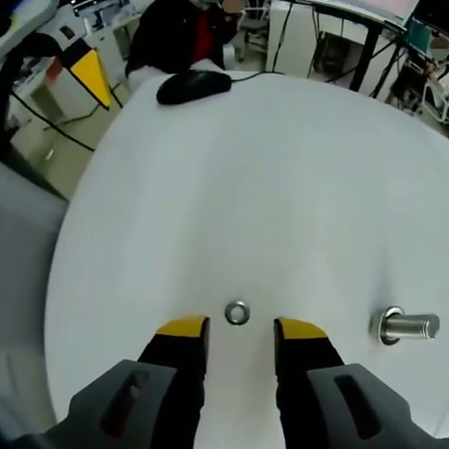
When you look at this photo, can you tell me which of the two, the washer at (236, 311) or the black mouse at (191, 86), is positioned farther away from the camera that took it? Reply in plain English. Of the two, the washer at (236, 311) and the black mouse at (191, 86), the farther is the black mouse.
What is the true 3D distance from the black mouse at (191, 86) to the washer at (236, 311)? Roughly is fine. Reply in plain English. The washer at (236, 311) lies at a distance from the black mouse at (191, 86) of about 0.27 m.
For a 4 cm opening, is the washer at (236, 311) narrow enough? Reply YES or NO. YES.
